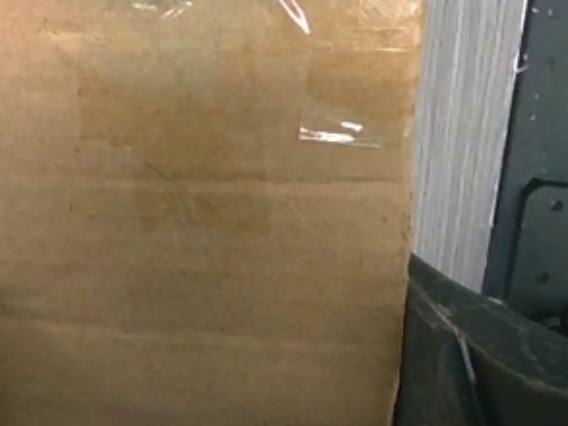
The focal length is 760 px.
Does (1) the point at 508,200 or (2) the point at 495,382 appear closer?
(2) the point at 495,382

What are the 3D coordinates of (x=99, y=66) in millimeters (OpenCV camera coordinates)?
(-24, -19, 97)

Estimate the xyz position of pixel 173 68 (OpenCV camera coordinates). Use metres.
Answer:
(-0.014, -0.019, 0.097)

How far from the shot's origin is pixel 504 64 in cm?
37.8

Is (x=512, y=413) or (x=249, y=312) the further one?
(x=249, y=312)

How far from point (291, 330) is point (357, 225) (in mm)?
18

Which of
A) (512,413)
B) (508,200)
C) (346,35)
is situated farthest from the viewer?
(508,200)

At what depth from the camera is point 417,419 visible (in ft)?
0.34

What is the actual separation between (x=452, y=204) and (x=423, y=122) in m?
0.05

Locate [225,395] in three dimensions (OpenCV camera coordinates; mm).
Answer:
(-9, 26, 113)

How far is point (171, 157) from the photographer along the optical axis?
10.1 centimetres

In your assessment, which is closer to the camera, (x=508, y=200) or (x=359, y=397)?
(x=359, y=397)

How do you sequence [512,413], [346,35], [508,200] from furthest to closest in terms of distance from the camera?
1. [508,200]
2. [346,35]
3. [512,413]

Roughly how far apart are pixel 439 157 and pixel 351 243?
0.996 ft

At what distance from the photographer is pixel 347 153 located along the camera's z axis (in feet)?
0.33

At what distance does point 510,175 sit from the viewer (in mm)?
400

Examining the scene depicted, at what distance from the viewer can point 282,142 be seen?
0.328ft

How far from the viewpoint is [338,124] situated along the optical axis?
99mm

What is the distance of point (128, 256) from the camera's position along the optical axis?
0.11 m

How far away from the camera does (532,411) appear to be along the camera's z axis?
0.07 metres

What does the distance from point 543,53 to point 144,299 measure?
0.32 metres
